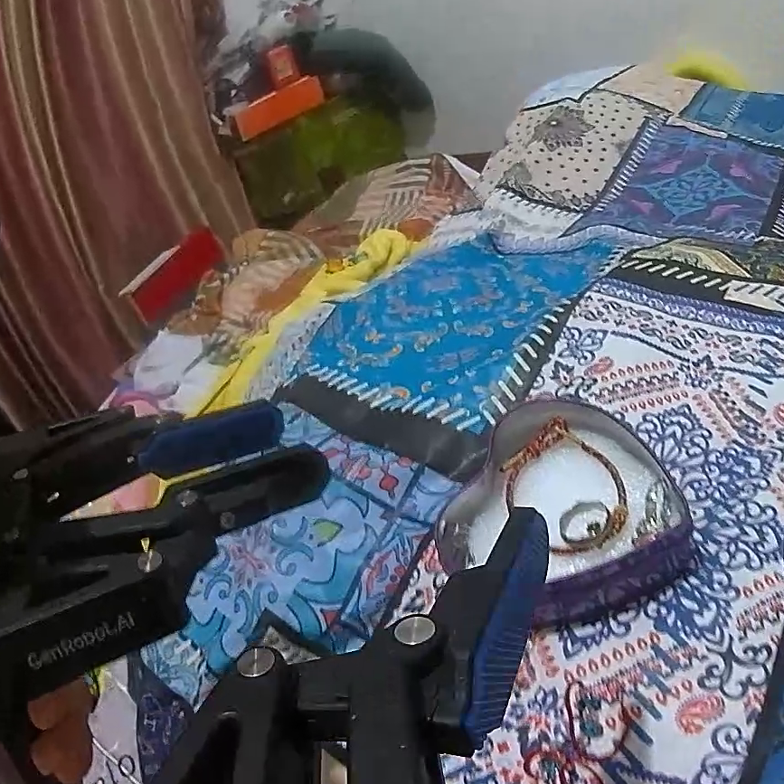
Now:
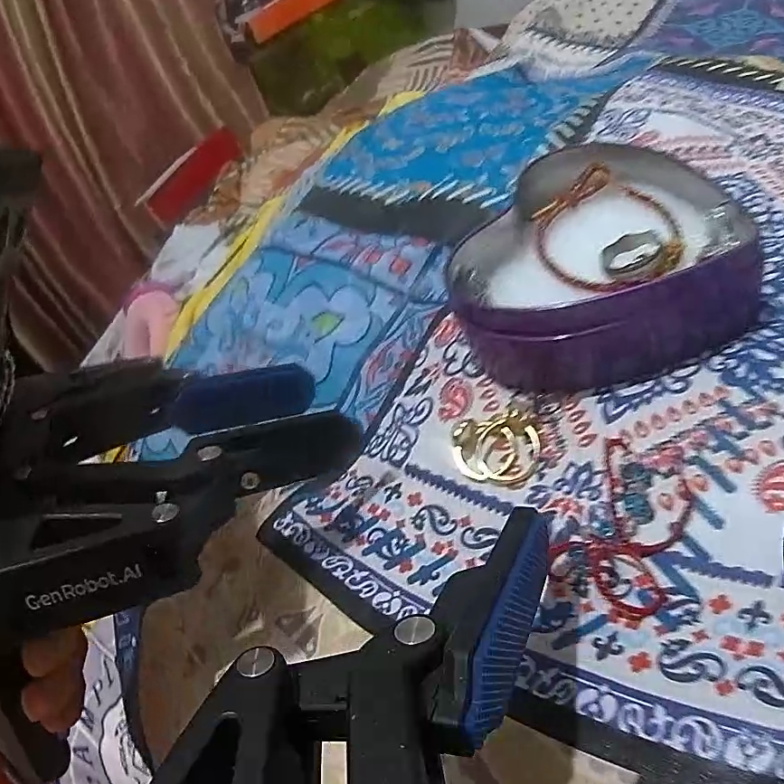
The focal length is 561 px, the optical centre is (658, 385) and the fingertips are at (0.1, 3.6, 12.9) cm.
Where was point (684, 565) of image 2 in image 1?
[623, 770]
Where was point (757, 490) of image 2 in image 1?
[677, 718]
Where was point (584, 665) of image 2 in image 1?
out of view
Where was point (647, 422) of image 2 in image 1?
[597, 660]
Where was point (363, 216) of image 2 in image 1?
[352, 421]
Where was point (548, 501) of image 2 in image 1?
[524, 716]
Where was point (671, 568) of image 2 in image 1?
[614, 772]
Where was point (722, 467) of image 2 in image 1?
[652, 700]
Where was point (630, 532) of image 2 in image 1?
[585, 745]
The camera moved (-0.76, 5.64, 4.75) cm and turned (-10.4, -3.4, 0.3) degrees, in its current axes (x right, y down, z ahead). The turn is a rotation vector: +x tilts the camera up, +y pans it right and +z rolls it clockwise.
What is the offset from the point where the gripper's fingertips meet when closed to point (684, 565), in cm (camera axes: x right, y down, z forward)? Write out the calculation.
In image 1: (623, 770)
Lens distortion: too large to triangulate
Depth ~ 12.9 cm
Right of the camera ~ 0.6 cm
Down from the camera ~ 4.3 cm
From the fingertips = (right, down, depth) - fingertips = (0.6, 4.3, 12.9) - (0.1, 3.6, 12.9) = (0.5, 0.7, 0.0) cm
Between the fingers? yes
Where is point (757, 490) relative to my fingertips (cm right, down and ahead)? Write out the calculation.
In image 1: (677, 718)
Lens distortion: too large to triangulate
Depth ~ 14.0 cm
Right of the camera = (x - centre x) * depth / focal length = (757 - 658) * 14.0 / 561 = 2.5 cm
Down from the camera = (y - centre y) * depth / focal length = (490 - 385) * 14.0 / 561 = 2.6 cm
From the fingertips = (right, down, depth) - fingertips = (2.5, 2.6, 14.0) - (0.1, 3.6, 12.9) = (2.4, -1.0, 1.1) cm
Between the fingers? maybe
